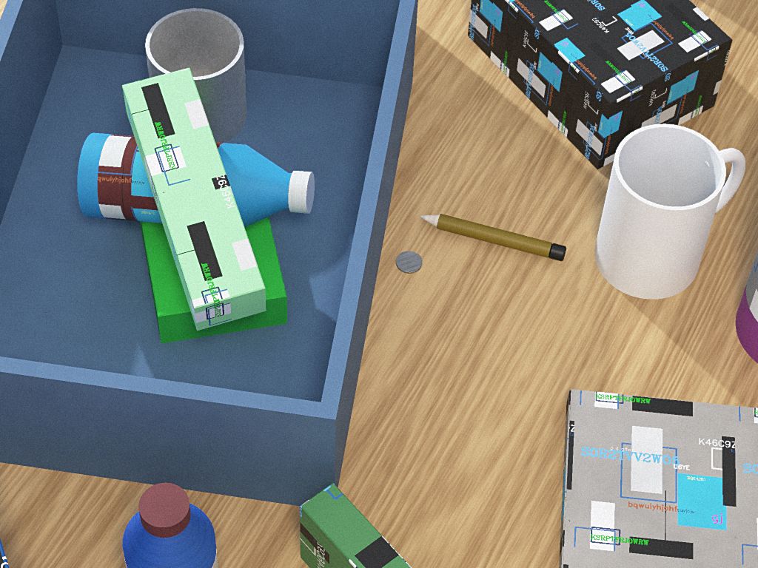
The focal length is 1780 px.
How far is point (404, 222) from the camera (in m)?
1.37
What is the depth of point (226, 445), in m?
1.17
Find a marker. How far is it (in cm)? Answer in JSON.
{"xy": [497, 236], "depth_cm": 134.7}
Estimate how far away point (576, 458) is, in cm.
122.6
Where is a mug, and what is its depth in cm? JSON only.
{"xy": [205, 55], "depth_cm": 141.5}
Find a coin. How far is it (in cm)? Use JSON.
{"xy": [408, 262], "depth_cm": 134.2}
